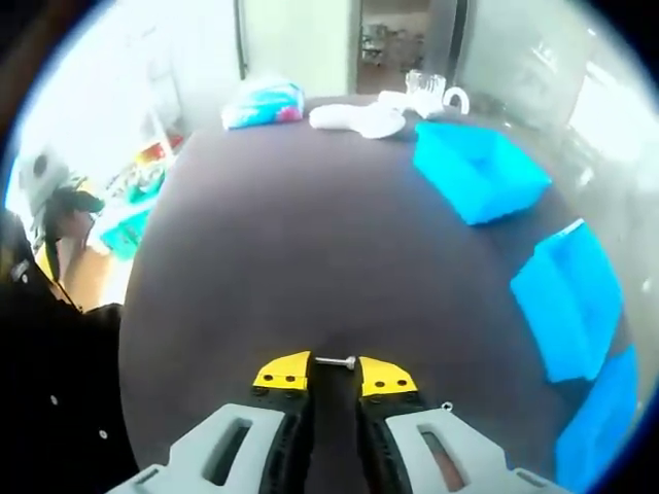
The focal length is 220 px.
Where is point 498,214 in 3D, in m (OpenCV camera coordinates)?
(0.168, -0.042, 0.186)

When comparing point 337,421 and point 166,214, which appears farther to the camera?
point 166,214

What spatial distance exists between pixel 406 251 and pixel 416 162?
0.430ft

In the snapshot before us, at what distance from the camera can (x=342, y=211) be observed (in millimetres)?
189

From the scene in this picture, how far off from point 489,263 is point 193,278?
25.3 centimetres

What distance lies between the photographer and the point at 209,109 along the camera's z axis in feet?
3.599

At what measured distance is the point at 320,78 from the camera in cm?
110.4

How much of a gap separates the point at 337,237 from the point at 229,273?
0.296ft

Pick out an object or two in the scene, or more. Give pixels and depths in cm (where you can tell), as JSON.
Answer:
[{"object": "table", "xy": [288, 268], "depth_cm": 15.7}, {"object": "screw", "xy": [336, 362], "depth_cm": 11.8}, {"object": "blue bin", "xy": [479, 170]}]

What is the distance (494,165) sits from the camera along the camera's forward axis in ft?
0.810

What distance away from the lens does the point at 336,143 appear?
0.260m

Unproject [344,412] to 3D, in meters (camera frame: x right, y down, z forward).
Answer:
(0.002, 0.092, 0.103)

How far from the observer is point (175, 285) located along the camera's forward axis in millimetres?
145

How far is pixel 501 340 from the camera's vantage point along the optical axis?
0.405 feet

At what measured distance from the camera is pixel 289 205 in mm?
193

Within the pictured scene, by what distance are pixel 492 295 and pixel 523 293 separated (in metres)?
0.031

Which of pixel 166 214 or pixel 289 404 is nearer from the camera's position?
pixel 289 404

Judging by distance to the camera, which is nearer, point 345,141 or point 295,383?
point 295,383
